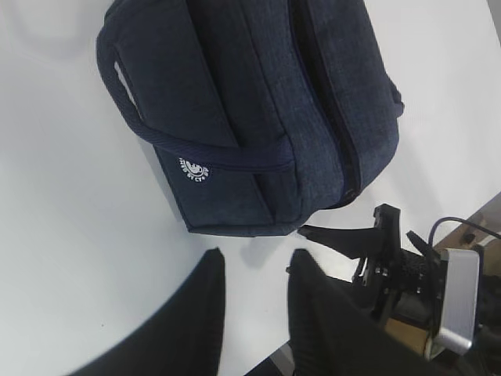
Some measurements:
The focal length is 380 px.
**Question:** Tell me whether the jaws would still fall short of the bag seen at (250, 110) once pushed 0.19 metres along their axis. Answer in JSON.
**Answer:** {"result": false}

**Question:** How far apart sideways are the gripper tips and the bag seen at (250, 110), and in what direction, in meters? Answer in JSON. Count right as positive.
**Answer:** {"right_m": -0.003}

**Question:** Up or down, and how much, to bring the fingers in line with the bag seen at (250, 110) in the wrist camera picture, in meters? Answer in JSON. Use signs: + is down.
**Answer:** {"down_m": -0.028}

